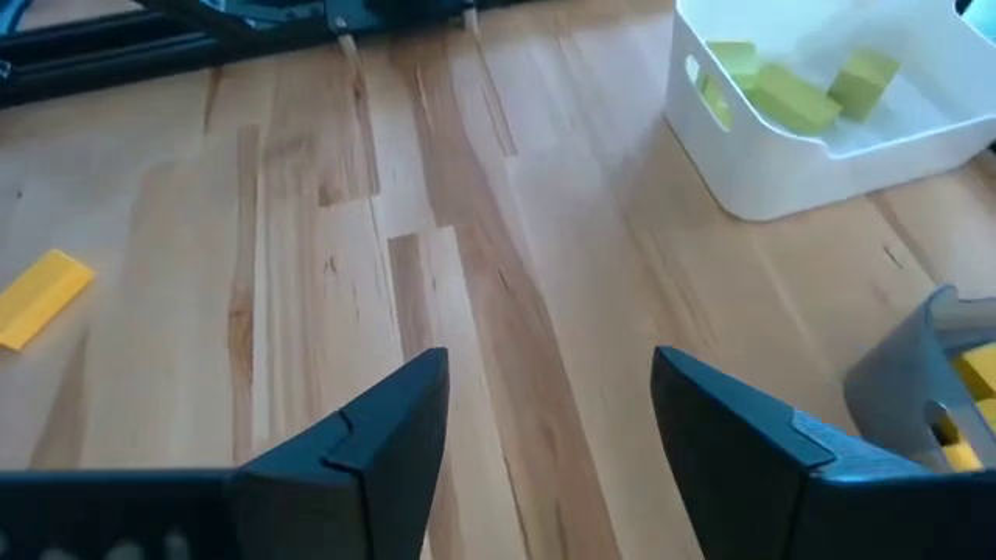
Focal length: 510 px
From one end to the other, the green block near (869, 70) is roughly 48 mm.
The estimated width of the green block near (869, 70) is 33 mm.
